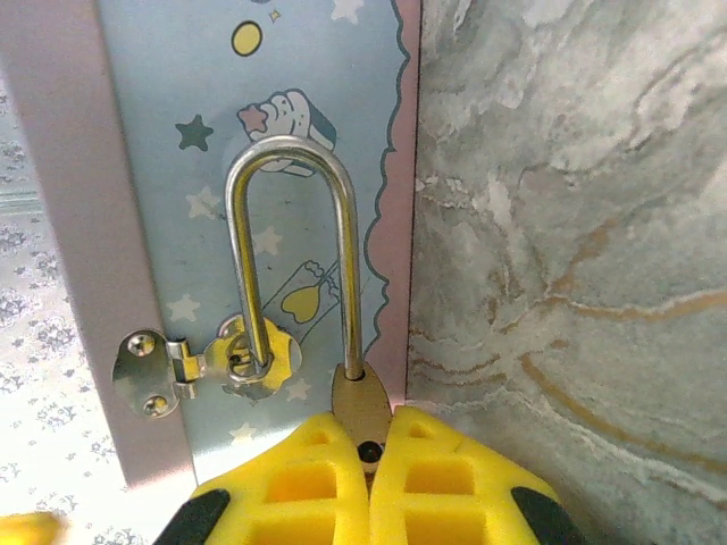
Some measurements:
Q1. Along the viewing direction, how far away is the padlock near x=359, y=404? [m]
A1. ~0.091 metres

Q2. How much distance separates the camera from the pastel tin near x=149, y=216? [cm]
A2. ~8.1 centimetres

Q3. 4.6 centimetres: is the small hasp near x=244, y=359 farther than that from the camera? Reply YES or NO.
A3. YES

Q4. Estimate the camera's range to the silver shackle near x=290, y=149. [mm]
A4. ~74 millimetres

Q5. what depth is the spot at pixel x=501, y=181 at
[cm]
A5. ~7.4 centimetres

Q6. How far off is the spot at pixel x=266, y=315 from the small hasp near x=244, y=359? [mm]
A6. ~11 millimetres

